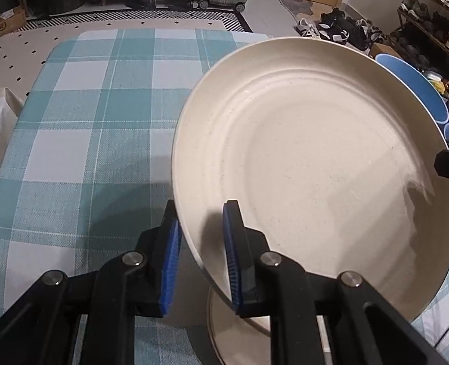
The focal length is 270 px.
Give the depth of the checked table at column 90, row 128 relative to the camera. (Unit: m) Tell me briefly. Somewhere near 0.334 metres.
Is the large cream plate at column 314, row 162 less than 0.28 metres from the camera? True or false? true
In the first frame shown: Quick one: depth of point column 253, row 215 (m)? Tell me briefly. 0.151 metres.
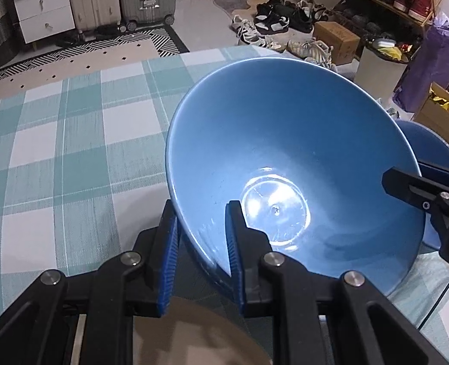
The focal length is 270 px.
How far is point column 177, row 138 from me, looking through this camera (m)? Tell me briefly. 0.137 metres, roughly.
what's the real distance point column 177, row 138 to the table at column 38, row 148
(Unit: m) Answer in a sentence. The distance is about 0.370 metres.
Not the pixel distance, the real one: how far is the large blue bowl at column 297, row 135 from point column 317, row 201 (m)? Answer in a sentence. I'd say 0.058 metres.
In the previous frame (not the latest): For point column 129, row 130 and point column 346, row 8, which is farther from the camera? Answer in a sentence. It's point column 346, row 8.
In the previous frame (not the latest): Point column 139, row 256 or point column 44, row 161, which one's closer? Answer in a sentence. Point column 139, row 256 is closest.
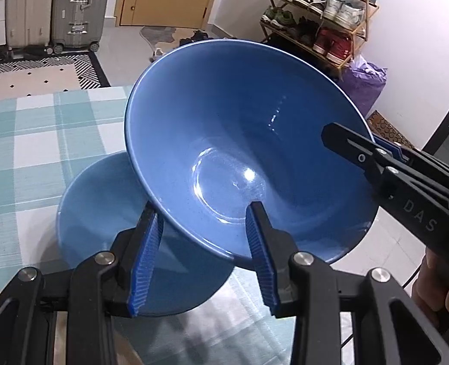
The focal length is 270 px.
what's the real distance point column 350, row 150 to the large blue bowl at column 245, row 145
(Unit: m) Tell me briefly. Close to 0.088 metres.
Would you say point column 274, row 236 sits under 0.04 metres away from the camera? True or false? false
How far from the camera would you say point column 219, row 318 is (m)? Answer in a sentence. It's roughly 0.356 metres from the lens.
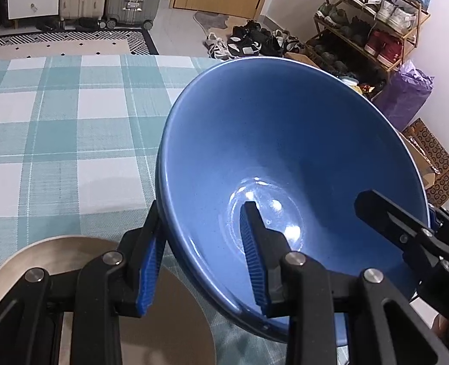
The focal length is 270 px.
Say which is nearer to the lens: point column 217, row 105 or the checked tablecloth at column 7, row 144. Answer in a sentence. Point column 217, row 105 is closer to the camera.
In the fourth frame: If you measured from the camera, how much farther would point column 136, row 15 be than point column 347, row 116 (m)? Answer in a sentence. That's about 1.434 metres.
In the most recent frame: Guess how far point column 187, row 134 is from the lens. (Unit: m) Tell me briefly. Looks like 0.139 metres.
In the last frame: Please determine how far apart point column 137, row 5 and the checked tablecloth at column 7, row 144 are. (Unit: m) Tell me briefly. Best guess: 1.811 metres.
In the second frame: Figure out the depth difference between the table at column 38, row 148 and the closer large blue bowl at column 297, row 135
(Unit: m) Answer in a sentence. That's about 0.150 metres.
